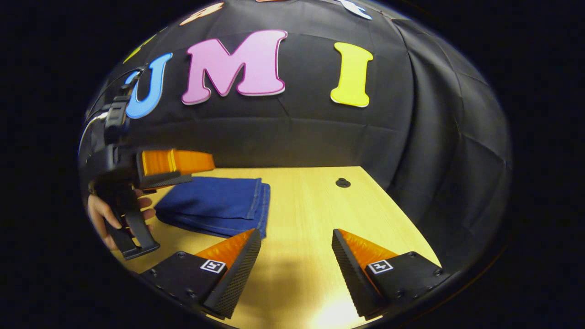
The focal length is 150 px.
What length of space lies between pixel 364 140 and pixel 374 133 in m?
0.061

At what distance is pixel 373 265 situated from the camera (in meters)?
0.061

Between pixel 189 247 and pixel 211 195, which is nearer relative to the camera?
pixel 189 247

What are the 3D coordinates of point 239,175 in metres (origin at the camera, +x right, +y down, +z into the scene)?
(-0.208, 0.034, 0.540)

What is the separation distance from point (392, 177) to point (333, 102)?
56.8 cm

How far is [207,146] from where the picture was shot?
1.669ft

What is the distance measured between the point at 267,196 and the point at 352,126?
0.413m

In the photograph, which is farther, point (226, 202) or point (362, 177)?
point (362, 177)

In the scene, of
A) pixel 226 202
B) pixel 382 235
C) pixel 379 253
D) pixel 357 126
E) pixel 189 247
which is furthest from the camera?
pixel 357 126

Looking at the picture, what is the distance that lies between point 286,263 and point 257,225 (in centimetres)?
12.2

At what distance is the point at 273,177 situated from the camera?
0.541 meters

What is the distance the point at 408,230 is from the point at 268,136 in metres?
0.568

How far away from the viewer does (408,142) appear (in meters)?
0.546

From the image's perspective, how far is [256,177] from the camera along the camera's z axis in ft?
1.757

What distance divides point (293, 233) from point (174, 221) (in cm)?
31.6

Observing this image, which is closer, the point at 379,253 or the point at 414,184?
the point at 379,253

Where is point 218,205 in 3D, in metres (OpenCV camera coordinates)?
(-0.199, 0.115, 0.343)

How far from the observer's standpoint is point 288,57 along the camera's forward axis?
333 mm

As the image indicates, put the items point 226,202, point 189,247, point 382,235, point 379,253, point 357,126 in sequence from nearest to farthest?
point 379,253 < point 189,247 < point 382,235 < point 226,202 < point 357,126

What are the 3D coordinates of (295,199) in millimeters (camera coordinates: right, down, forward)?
(6, 108, 424)

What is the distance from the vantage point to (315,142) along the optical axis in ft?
1.764

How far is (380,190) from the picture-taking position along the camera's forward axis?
1.509 ft

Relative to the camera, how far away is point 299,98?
1.394 ft
